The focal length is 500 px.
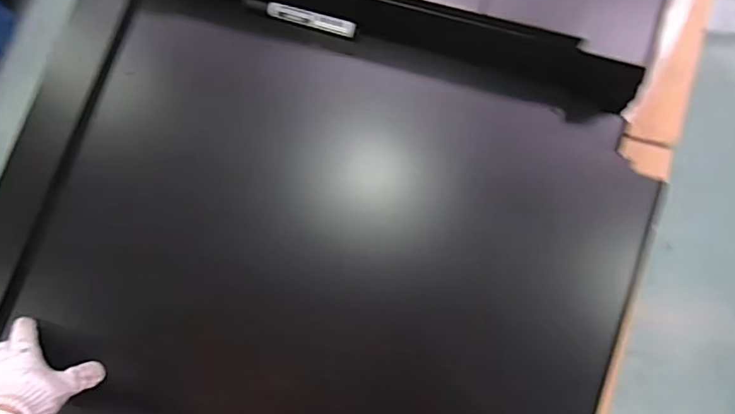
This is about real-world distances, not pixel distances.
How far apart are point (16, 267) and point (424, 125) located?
546 millimetres

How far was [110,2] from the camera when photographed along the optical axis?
596 mm

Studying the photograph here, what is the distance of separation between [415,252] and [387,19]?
0.32 m

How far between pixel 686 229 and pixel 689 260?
0.221 feet

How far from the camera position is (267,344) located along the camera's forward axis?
0.65 metres

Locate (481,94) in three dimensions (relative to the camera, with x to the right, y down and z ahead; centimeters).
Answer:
(14.6, -14.5, 66.2)

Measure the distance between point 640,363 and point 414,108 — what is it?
840 millimetres

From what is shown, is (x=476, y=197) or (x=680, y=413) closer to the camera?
(x=476, y=197)

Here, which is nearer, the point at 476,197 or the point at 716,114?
the point at 476,197

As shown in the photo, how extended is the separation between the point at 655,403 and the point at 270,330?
35.74 inches

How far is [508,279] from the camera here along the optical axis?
0.64 metres

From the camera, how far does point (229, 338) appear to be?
24.75 inches

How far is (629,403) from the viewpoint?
3.704ft

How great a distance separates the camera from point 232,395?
0.61 meters

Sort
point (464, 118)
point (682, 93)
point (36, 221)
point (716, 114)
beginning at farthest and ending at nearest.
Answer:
point (716, 114) → point (682, 93) → point (464, 118) → point (36, 221)

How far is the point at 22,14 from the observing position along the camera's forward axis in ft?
4.05

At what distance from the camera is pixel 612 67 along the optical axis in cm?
55.9

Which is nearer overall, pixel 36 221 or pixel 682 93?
pixel 36 221

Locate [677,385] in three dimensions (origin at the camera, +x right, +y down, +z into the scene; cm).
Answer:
(65.0, 37.7, 109.6)

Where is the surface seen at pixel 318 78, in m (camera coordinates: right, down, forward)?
(-0.070, -0.179, 0.694)

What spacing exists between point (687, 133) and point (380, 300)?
93.1 centimetres

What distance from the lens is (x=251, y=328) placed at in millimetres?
646

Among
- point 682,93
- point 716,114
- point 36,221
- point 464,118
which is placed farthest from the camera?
point 716,114
